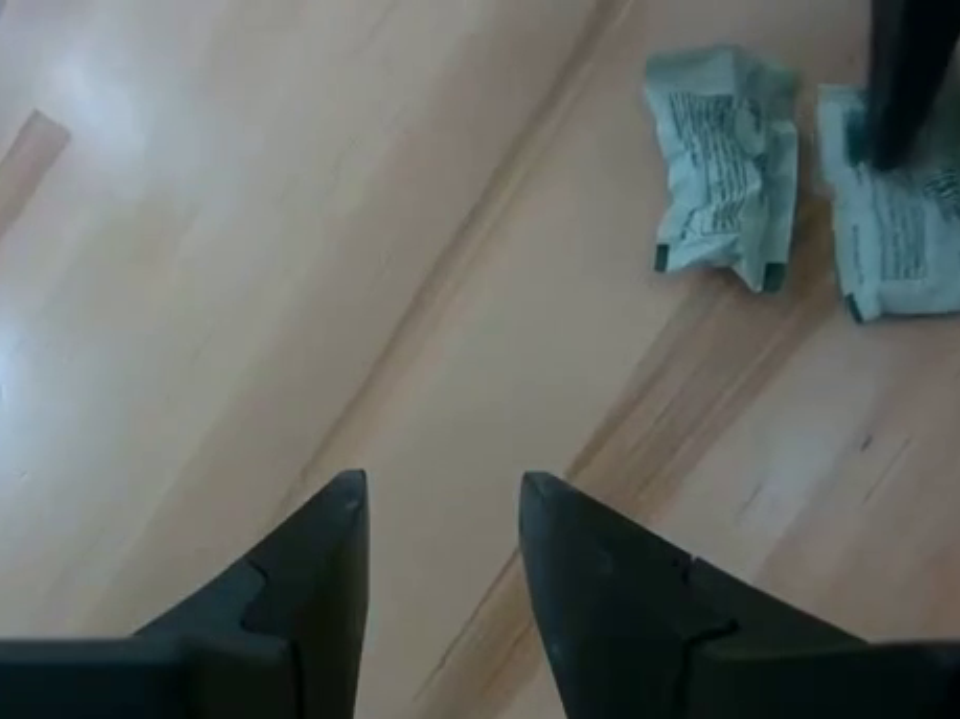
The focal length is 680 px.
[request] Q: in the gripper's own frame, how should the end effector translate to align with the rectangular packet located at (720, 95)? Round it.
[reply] Right by 3 inches; up by 3 inches
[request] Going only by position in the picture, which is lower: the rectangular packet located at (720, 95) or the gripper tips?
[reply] The gripper tips
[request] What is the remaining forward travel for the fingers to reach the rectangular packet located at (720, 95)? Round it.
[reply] About 3 inches
